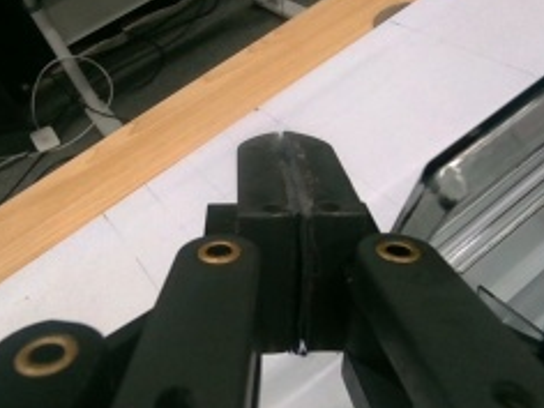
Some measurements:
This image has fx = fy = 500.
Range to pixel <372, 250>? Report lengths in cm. From the viewpoint of this photo, pixel <372, 250> is 8.2 cm away.
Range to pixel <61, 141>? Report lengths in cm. From the viewpoint of this photo, pixel <61, 141> is 156.1 cm away.
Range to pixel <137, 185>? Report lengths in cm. From the viewpoint of this photo, pixel <137, 185> is 34.3 cm away.
